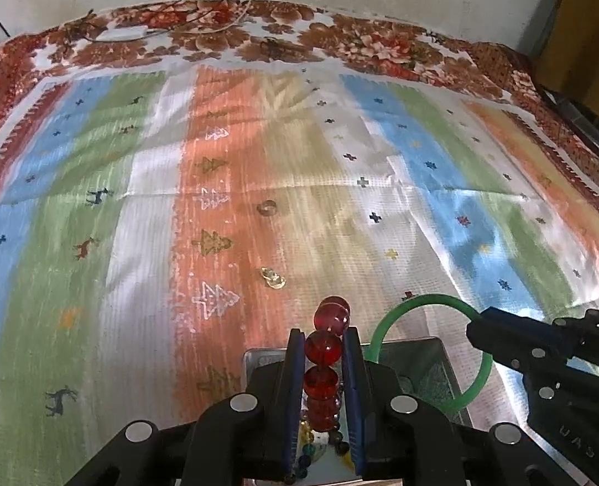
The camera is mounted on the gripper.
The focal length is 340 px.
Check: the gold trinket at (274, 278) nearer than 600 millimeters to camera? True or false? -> True
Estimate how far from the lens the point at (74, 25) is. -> 692 millimeters
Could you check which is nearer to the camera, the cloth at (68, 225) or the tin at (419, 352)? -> The tin
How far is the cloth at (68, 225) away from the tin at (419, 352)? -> 376 millimeters
